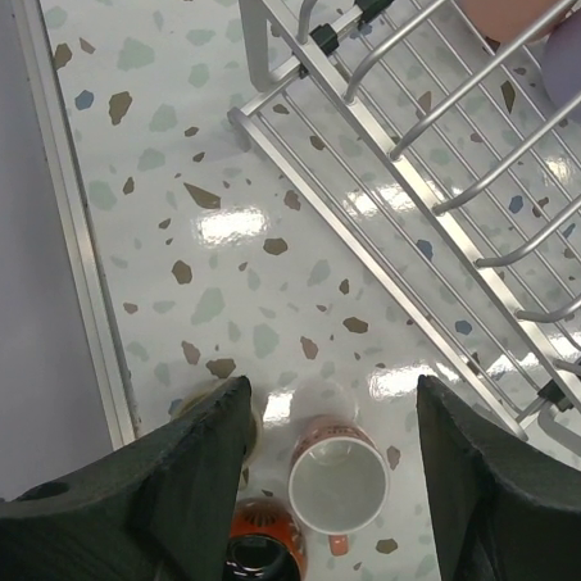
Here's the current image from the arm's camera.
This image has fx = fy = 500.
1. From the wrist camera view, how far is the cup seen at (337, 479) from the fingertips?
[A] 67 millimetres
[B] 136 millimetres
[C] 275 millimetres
[C] 275 millimetres
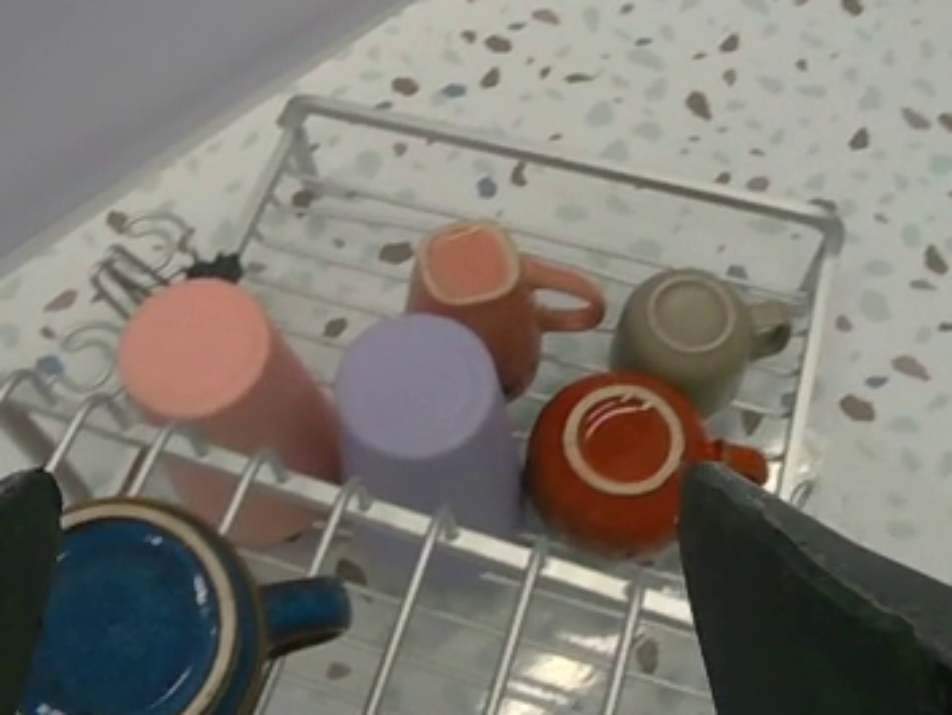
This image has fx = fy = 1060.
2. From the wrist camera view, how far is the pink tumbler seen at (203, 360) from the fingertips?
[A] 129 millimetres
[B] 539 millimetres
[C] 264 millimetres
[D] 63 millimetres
[C] 264 millimetres
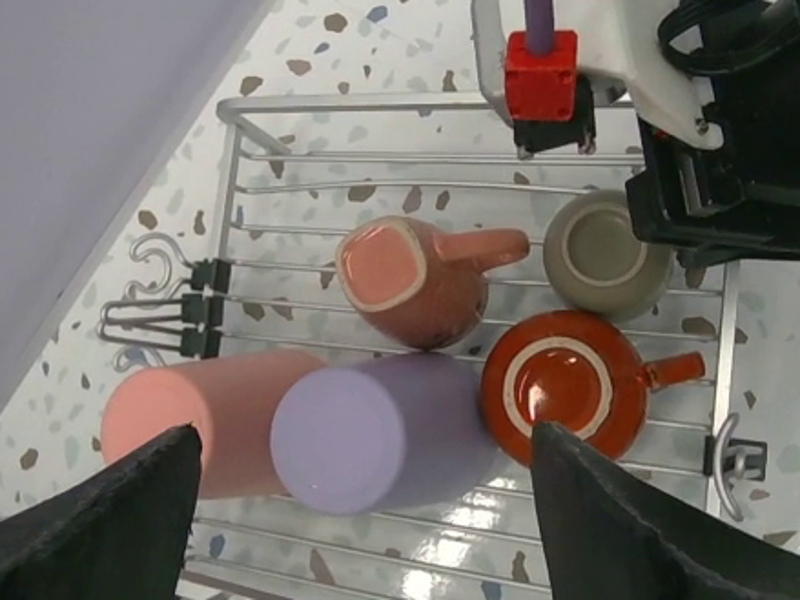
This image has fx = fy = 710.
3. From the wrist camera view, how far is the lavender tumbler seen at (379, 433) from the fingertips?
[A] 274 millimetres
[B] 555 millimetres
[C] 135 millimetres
[C] 135 millimetres
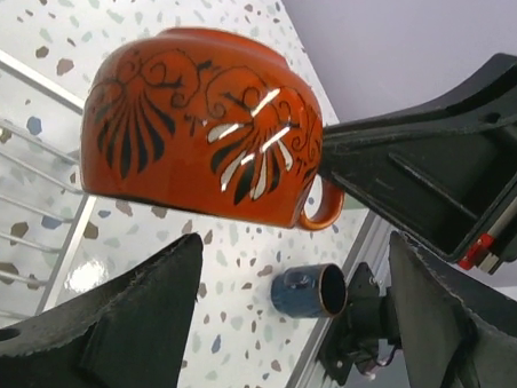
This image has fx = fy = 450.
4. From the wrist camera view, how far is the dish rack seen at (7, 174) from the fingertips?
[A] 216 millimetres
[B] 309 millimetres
[B] 309 millimetres
